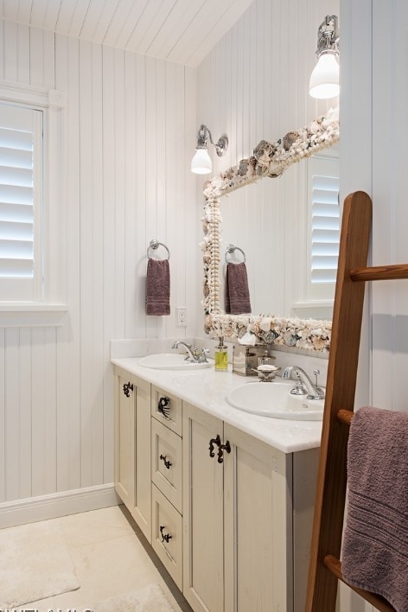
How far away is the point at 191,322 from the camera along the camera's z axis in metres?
2.88

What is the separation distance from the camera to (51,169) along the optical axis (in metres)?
2.50

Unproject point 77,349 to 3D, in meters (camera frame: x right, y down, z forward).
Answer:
(-0.73, 0.25, 2.59)

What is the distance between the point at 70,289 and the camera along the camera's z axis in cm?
256

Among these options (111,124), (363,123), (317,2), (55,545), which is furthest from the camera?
(111,124)

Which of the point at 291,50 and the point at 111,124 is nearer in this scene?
the point at 291,50

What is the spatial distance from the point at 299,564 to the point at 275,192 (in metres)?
1.48

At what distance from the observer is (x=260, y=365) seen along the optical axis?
6.37 feet

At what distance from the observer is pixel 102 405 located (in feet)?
8.73

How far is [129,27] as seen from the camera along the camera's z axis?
2.46 metres

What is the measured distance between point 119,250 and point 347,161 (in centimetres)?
176

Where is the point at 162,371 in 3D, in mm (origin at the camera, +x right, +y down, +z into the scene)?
(-207, 323, 2217)

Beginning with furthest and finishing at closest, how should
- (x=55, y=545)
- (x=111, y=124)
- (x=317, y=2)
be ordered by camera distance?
(x=111, y=124) > (x=55, y=545) > (x=317, y=2)

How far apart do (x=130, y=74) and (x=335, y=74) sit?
5.28ft

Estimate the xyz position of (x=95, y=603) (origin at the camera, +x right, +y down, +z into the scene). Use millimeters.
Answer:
(-433, 1189, 1797)

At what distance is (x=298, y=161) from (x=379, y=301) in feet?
3.31

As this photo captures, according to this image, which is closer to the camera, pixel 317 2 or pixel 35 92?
pixel 317 2

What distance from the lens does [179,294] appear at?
2.84 m

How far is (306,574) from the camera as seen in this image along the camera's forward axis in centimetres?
114

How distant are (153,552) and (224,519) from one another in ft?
3.18

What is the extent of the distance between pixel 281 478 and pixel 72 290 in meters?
1.81

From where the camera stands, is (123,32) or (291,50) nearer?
(291,50)

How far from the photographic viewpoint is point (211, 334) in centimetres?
263
